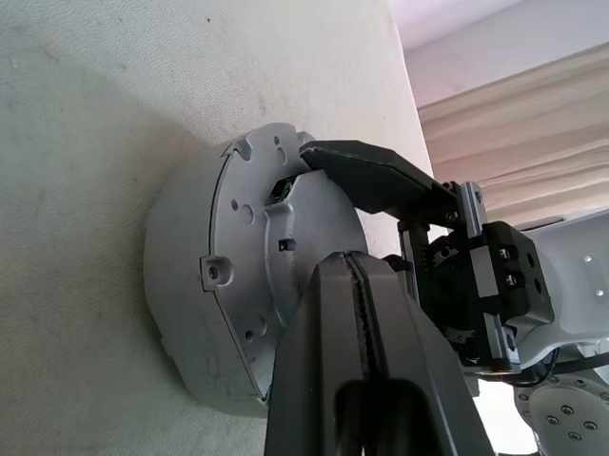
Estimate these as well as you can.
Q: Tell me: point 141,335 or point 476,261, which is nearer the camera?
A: point 141,335
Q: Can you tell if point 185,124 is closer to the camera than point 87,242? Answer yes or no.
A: No.
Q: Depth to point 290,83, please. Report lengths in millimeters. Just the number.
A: 224
